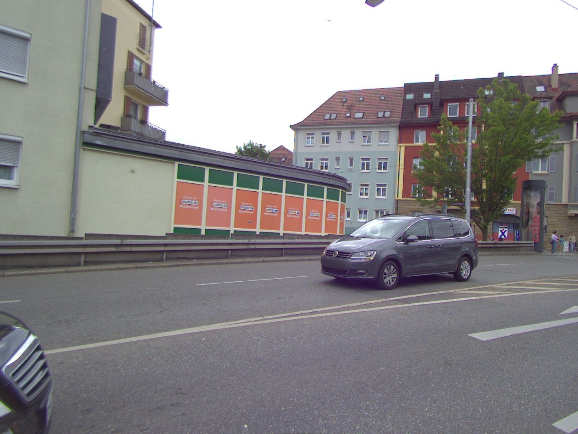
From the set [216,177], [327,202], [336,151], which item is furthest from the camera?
[336,151]

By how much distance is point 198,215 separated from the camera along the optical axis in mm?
13459

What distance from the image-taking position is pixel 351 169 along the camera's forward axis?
152 feet

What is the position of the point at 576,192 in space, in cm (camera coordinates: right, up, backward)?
(3098, 258, -3701)

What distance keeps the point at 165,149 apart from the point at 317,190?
278 inches

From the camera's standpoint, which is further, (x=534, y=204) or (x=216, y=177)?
(x=534, y=204)

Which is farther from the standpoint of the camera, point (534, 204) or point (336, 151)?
point (336, 151)

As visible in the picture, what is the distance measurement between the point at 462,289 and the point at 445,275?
206 centimetres

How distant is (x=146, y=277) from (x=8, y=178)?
5.86 meters

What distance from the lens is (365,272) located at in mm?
7908

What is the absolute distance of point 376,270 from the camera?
25.6 ft

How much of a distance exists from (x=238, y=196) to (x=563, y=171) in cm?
4046

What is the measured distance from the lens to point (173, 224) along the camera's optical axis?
1295 centimetres

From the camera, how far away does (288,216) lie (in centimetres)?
1573

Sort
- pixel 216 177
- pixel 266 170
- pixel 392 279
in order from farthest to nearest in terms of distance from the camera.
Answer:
pixel 266 170 → pixel 216 177 → pixel 392 279

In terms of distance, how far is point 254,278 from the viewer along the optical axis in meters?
8.38

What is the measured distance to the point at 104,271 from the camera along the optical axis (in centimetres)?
886

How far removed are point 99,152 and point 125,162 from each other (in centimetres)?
79

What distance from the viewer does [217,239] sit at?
11.9m

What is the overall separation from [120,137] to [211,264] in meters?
5.10

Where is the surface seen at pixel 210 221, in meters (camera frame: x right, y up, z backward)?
(-3.00, -0.18, -13.75)

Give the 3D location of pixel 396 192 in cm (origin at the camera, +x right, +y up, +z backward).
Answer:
(1353, 291, -4428)

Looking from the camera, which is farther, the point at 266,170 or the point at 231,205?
the point at 266,170
